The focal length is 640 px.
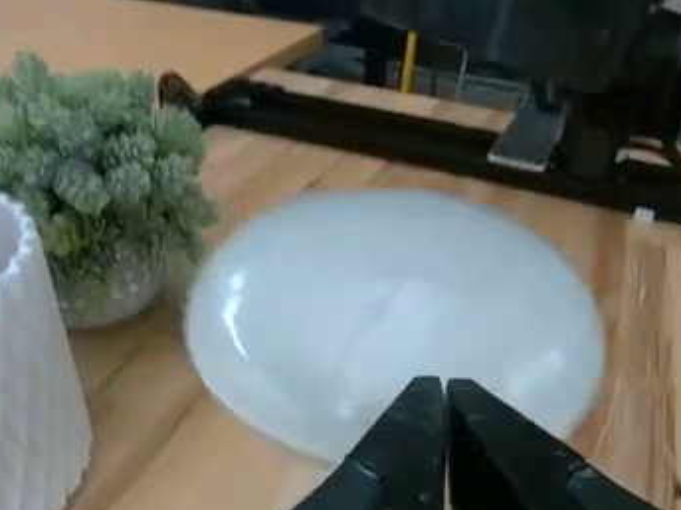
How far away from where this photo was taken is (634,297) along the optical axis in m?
0.430

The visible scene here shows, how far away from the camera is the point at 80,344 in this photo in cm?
37.1

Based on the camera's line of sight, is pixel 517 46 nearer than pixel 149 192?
Yes

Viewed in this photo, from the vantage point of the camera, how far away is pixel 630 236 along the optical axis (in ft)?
1.639

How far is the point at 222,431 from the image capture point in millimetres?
320

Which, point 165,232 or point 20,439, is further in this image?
point 165,232

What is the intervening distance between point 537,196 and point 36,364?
16.75 inches

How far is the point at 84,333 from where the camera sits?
0.379 m

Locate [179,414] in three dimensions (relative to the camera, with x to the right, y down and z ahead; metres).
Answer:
(-0.083, 0.083, 0.330)

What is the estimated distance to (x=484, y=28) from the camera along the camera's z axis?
0.523 ft

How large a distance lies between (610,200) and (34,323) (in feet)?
1.485

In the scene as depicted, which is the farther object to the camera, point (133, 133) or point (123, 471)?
point (133, 133)

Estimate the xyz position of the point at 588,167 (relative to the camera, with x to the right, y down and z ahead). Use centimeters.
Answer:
(21.1, -7.5, 54.2)

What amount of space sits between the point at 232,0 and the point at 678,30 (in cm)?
220.3

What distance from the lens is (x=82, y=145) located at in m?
0.307

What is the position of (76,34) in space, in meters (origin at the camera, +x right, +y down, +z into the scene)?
(-0.358, -0.298, 0.902)

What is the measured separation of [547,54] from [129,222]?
0.748 ft

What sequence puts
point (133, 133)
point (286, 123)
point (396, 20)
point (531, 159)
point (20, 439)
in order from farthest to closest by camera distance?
point (286, 123), point (531, 159), point (133, 133), point (20, 439), point (396, 20)

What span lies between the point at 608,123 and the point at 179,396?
0.397m

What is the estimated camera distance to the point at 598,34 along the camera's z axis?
0.573ft

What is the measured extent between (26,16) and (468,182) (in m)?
0.756

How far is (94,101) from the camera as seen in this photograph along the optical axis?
1.091ft

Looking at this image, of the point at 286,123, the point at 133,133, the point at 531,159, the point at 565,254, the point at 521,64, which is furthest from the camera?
the point at 286,123
